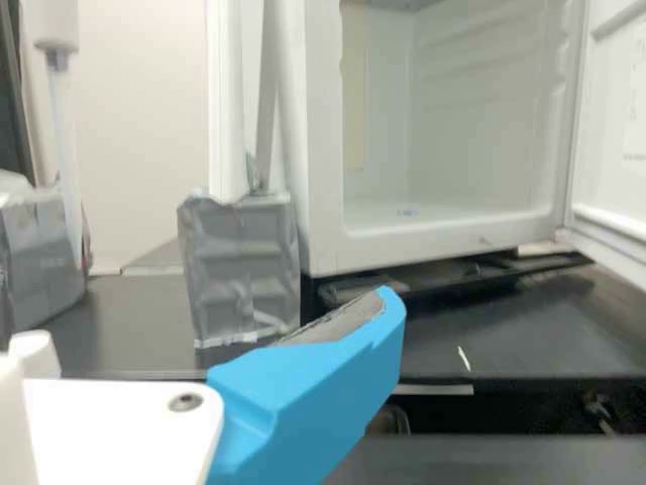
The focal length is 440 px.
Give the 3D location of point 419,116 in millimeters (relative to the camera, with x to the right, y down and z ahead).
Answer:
(143, -195, 683)

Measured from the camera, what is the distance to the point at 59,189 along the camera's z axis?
43.4cm

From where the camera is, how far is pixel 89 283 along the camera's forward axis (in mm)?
528

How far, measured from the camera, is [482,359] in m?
0.31

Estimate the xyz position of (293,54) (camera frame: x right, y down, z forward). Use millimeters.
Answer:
(-27, -149, 350)

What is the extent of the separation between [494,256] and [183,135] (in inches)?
33.92

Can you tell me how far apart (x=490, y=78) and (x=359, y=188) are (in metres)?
0.24

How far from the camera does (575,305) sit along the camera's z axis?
1.316 ft

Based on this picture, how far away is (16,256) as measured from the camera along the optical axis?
374 mm

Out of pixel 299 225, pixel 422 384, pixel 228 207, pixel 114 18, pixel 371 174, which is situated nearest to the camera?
pixel 422 384

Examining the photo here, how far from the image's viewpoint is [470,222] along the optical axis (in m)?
0.45

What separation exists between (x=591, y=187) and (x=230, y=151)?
1.139 feet

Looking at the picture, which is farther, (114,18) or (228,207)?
(114,18)

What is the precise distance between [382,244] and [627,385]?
20.6cm

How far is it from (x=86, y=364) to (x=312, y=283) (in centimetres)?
18.4

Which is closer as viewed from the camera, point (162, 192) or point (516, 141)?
point (516, 141)

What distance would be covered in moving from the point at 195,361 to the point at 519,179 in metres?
0.42

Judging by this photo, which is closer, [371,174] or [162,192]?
[371,174]

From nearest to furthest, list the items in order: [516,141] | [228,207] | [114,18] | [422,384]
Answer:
[422,384] → [228,207] → [516,141] → [114,18]

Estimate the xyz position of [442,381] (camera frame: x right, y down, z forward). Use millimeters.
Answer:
(76, 92, 291)

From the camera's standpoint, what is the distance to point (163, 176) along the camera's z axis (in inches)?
43.91

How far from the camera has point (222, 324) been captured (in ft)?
1.15

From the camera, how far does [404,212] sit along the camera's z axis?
507mm
